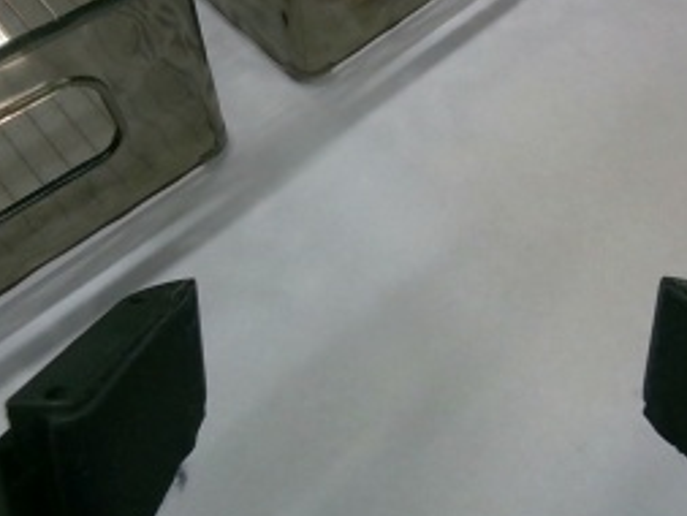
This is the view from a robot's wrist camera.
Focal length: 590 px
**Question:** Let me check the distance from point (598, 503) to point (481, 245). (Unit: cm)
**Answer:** ~8.5 centimeters.

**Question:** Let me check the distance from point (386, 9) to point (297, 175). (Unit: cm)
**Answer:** ~7.4 centimeters.

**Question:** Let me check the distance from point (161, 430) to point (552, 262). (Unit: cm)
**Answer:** ~14.7 centimeters.

